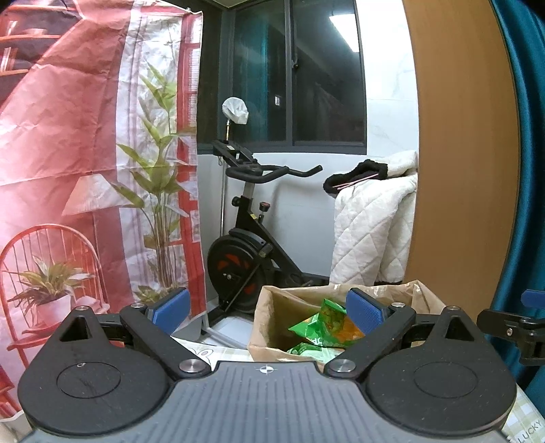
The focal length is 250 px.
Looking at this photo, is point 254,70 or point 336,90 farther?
point 254,70

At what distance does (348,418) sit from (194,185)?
112.2 cm

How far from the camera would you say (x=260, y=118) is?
65.29 inches

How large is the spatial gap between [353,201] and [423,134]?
1.303 ft

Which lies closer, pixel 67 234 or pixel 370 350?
pixel 370 350

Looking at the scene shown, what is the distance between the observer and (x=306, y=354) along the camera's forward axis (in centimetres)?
35.7

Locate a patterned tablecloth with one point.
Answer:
[525, 419]

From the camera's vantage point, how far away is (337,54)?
4.081ft

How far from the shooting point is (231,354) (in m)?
0.560

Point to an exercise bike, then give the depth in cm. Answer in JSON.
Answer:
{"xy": [249, 245], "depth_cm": 131.4}

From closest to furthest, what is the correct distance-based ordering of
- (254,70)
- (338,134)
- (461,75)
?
(461,75) → (338,134) → (254,70)

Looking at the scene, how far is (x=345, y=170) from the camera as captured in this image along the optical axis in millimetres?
1264

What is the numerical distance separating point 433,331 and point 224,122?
1839 millimetres

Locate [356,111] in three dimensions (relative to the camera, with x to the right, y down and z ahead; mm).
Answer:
(505, -687, 1287)

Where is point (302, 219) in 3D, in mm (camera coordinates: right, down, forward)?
(195, -70, 1475)

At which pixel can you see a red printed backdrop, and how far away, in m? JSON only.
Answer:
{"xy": [85, 170], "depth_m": 0.654}

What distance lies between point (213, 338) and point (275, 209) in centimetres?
85.2

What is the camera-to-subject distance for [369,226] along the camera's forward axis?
2.658 ft

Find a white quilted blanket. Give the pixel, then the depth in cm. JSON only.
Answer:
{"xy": [371, 228], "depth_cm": 80.2}

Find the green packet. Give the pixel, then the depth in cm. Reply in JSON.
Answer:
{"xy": [327, 324], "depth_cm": 37.3}

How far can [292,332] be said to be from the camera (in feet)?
1.403

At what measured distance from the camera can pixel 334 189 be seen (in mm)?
1050
